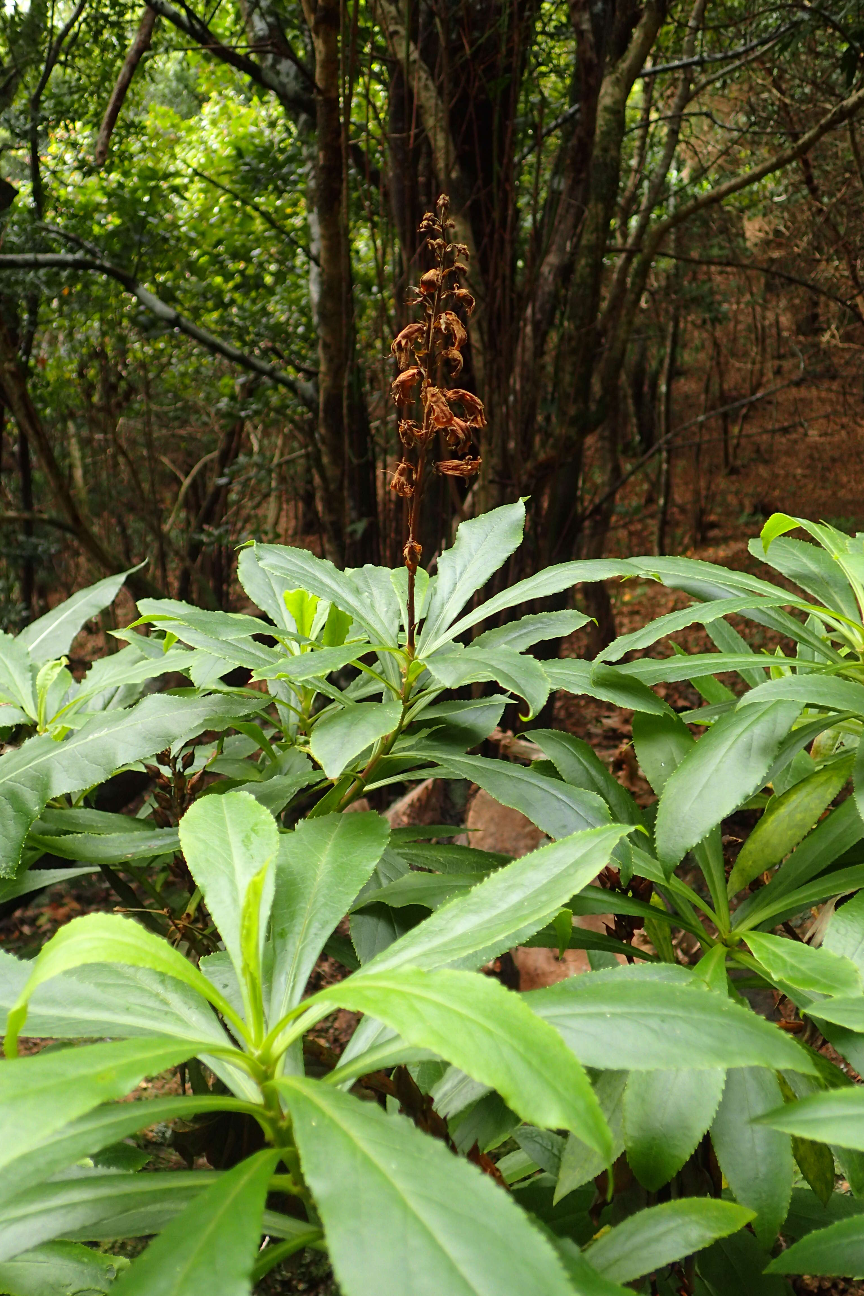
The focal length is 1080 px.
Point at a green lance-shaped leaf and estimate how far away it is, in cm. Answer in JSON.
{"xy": [483, 1042], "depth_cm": 50.0}
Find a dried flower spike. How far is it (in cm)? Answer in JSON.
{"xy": [433, 369], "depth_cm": 69.6}
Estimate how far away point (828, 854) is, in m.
0.701
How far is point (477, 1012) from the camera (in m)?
0.510
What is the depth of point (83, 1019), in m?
0.578
